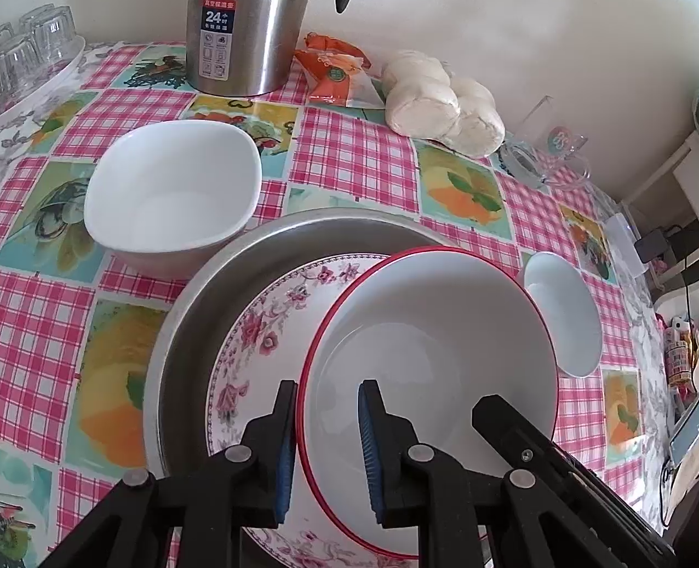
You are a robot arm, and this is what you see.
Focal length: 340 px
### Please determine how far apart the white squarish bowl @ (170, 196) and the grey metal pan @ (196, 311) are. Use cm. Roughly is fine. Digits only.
14

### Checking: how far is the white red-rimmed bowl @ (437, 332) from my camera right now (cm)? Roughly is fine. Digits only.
16

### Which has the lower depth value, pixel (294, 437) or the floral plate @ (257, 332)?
pixel (294, 437)

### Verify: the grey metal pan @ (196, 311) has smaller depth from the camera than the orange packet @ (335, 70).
Yep

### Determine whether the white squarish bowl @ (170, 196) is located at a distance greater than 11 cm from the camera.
Yep

